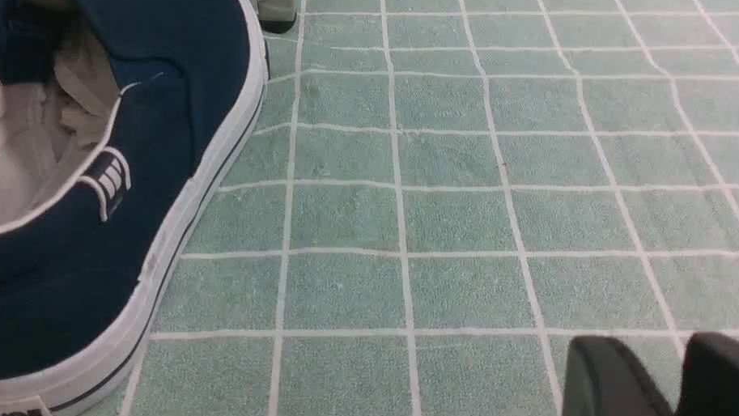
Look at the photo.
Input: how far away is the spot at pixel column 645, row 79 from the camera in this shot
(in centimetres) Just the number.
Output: 39.1
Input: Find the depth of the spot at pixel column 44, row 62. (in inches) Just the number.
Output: 11.8
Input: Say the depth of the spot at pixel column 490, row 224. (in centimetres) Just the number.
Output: 30.8
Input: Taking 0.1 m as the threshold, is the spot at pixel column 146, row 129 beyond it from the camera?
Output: Yes
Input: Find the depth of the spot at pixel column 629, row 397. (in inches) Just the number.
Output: 3.6
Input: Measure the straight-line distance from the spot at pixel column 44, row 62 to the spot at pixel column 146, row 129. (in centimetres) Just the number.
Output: 7.2
